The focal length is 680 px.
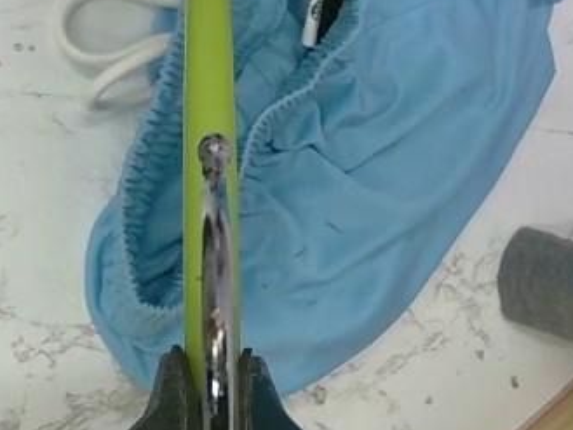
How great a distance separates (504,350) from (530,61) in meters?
0.18

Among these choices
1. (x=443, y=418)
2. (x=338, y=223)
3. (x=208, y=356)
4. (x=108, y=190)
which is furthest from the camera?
(x=443, y=418)

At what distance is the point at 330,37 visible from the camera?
315 millimetres

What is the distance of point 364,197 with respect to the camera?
34.8 centimetres

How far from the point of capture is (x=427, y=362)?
1.409ft

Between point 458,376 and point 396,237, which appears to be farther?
point 458,376

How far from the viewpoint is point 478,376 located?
452 millimetres

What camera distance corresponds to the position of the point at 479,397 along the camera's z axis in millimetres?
453

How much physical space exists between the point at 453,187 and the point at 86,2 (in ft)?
0.67

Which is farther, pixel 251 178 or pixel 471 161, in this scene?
pixel 471 161

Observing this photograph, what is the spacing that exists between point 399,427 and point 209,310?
331 mm

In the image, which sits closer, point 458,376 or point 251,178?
point 251,178

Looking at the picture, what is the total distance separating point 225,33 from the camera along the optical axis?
6.61 inches

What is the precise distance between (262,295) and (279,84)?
0.10m

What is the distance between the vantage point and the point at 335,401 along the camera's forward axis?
0.40 m

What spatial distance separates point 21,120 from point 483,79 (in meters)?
0.24

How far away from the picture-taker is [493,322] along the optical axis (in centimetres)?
45.2

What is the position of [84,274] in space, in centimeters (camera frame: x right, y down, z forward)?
(-9.8, 2.9, 32.3)

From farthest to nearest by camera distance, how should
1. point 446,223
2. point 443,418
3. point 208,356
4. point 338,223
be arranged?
point 443,418 > point 446,223 > point 338,223 > point 208,356

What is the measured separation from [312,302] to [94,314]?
11.0 cm

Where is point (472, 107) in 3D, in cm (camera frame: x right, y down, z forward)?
(9.8, -5.6, 37.7)

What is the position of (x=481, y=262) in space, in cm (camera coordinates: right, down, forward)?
(12.3, 3.1, 44.2)

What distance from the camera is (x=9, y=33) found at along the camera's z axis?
0.985 ft
